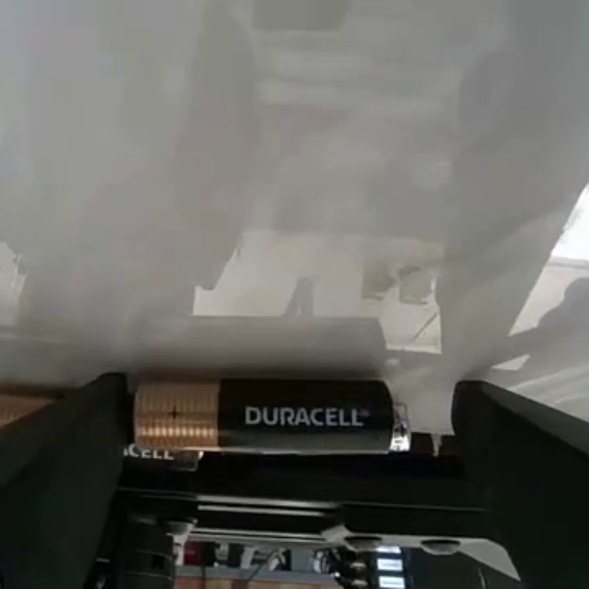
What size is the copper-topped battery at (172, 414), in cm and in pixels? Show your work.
Actual size ≈ 1.5 cm
Edges: (134, 414), (216, 414)
Size in the image = 216 - 134 = 82 px
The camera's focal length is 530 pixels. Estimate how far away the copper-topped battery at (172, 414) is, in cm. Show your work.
Depth = focal length · actual size / size in the image = 530 · 1.5 / 82 = 9.7 cm
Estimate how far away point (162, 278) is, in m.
0.07
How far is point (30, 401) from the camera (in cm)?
10.8
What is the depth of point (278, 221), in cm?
6.2
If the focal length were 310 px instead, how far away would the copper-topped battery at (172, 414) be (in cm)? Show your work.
Depth = focal length · actual size / size in the image = 310 · 1.5 / 82 = 5.7 cm
